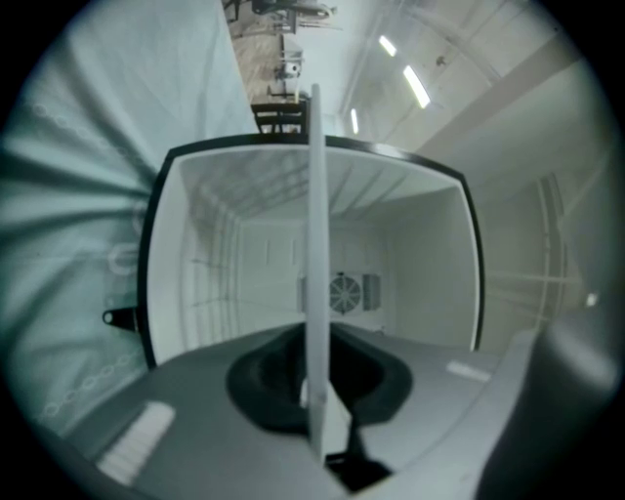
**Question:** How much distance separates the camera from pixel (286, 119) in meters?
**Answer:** 0.744 meters

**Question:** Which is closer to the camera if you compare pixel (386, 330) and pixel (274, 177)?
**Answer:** pixel (274, 177)

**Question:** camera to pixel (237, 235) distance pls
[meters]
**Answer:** 0.298 meters

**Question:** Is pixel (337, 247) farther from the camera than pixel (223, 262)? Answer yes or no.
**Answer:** yes

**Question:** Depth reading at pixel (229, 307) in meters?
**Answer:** 0.256 meters

